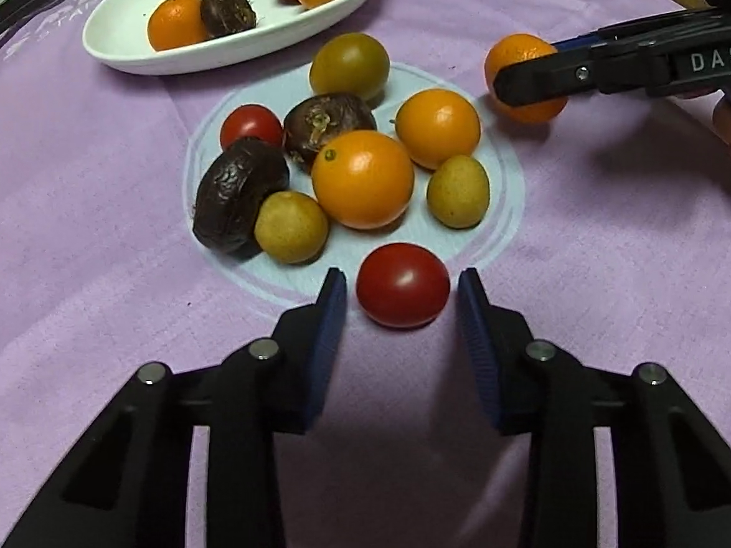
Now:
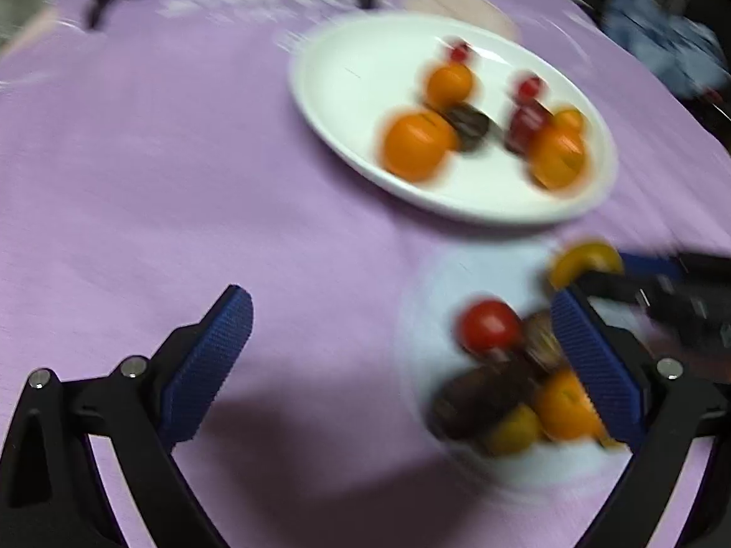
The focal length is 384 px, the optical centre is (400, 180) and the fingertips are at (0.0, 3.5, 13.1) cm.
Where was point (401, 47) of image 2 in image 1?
out of view
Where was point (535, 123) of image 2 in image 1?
out of view
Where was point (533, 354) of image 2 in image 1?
[306, 143]
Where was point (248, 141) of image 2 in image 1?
[66, 102]
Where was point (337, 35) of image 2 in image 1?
out of view
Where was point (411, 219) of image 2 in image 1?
[188, 88]
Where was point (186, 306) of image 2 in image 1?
[30, 238]
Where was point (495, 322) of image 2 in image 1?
[239, 121]
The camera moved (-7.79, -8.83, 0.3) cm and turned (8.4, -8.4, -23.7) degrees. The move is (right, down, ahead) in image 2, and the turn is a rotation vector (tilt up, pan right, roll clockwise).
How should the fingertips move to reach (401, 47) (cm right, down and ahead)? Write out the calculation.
Same point in image 1: out of view, so can't triangulate
Depth by eye ≈ 34.8 cm
Right of the camera ≈ 0.2 cm
Down from the camera ≈ -12.6 cm
Offset = (right, down, depth) - fingertips = (0.2, -12.6, 34.8) - (0.0, 3.5, 13.1) = (0.2, -16.1, 21.7) cm
Is that point where the fingertips would close? no
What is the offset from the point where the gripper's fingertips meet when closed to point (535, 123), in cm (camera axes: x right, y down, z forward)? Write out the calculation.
Same point in image 1: out of view, so can't triangulate
Depth by eye ≈ 26.0 cm
Right of the camera ≈ 9.7 cm
Down from the camera ≈ -4.1 cm
Offset = (right, down, depth) - fingertips = (9.7, -4.1, 26.0) - (0.0, 3.5, 13.1) = (9.7, -7.6, 12.9) cm
Is that point where the fingertips would close? no
